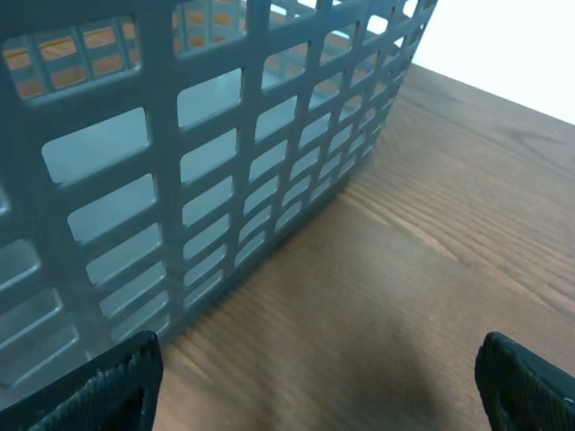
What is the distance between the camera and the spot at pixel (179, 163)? 5 inches
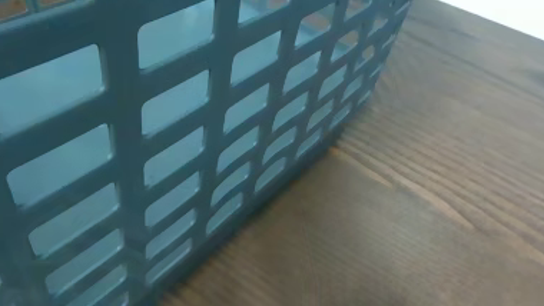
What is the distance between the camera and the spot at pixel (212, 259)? 10 inches
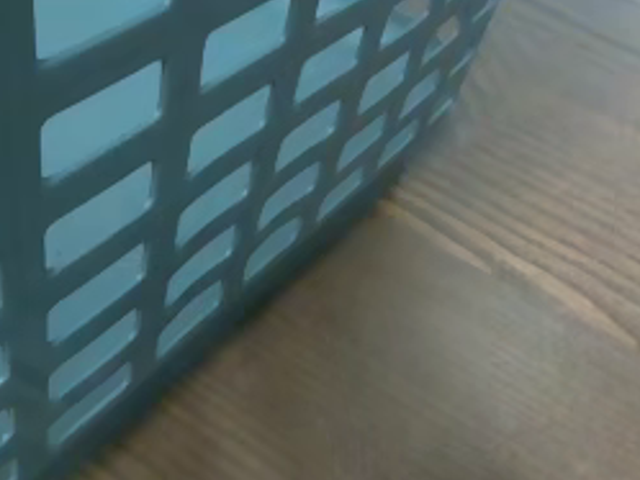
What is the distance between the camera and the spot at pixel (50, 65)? 5 inches
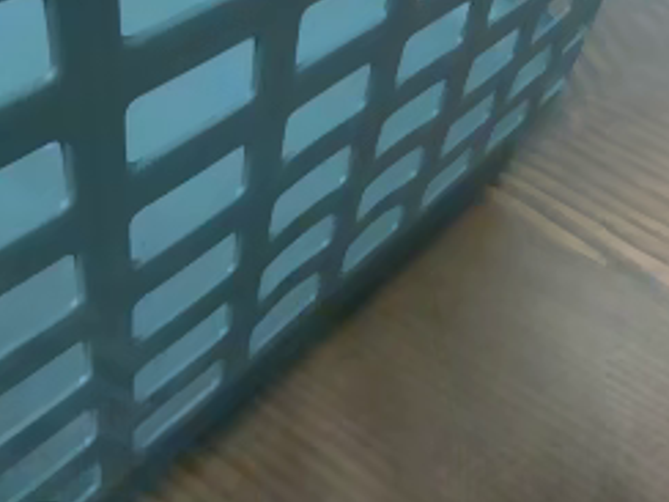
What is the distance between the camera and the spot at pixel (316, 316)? 10 inches
